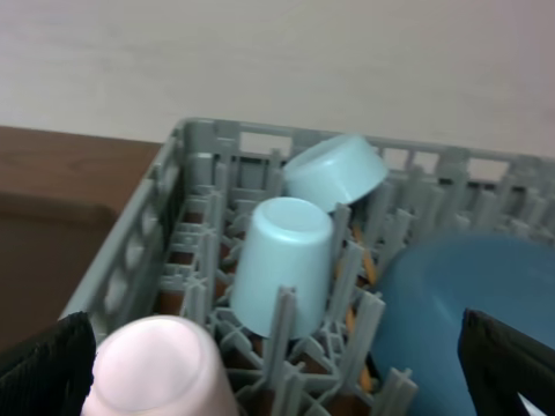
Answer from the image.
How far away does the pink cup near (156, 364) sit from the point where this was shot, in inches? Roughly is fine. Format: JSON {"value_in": 6}
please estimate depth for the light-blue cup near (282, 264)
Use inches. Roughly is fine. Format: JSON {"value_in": 10}
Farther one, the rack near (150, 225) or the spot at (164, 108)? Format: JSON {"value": "spot at (164, 108)"}
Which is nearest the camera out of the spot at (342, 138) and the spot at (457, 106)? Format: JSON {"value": "spot at (342, 138)"}
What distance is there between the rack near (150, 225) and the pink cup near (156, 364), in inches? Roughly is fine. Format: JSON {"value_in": 6}
